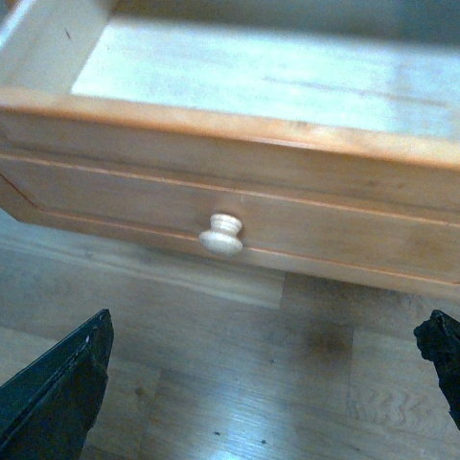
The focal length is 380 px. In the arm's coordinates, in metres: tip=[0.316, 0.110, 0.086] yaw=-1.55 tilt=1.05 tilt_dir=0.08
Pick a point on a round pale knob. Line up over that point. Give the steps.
Round pale knob: pixel (221, 240)
Spot straight below the gripper: (266, 426)
Offset right in the picture: about -0.021 m
Offset up in the picture: about 0.073 m
Picture right, in the arm's axes = (cos(yaw), sin(yaw)) = (cos(-1.55), sin(-1.55)) = (0.021, -1.000)
Picture up, in the arm's axes = (-sin(yaw), cos(yaw)) = (1.000, 0.021)
Move = offset right * picture right + offset up * picture up = -0.021 * (0.021, -1.000) + 0.073 * (1.000, 0.021) = (0.073, 0.023) m
Goal = tip + move = (0.316, 0.110) + (0.073, 0.023) = (0.389, 0.133) m
Distance to move = sqrt(0.073^2 + 0.023^2) = 0.077 m
Lined up before the move (within 0.02 m)? 0.077 >= 0.02, so no
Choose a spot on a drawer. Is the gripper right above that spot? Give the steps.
Drawer: pixel (404, 244)
Spot straight below the gripper: (266, 426)
Offset right in the picture: about 0.076 m
Offset up in the picture: about 0.067 m
Picture right, in the arm's axes = (cos(yaw), sin(yaw)) = (cos(-1.55), sin(-1.55)) = (0.021, -1.000)
Picture up, in the arm's axes = (-sin(yaw), cos(yaw)) = (1.000, 0.021)
Move = offset right * picture right + offset up * picture up = 0.076 * (0.021, -1.000) + 0.067 * (1.000, 0.021) = (0.069, -0.075) m
Goal = tip + move = (0.316, 0.110) + (0.069, -0.075) = (0.385, 0.035) m
Distance to move = sqrt(0.069^2 + (-0.075)^2) = 0.102 m
Lined up (within 0.02 m)? 0.102 >= 0.02, so no
